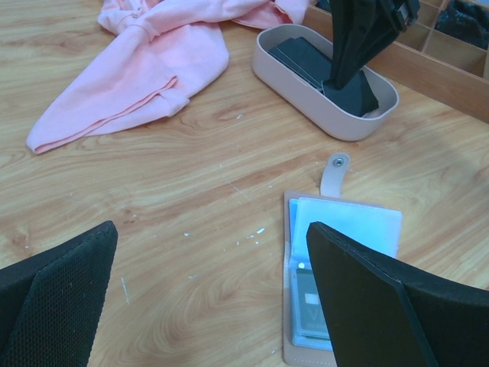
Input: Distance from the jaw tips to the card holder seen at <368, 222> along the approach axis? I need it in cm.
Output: about 9.2 centimeters
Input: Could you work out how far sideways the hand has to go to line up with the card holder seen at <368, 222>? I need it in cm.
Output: right by 14.3 centimeters
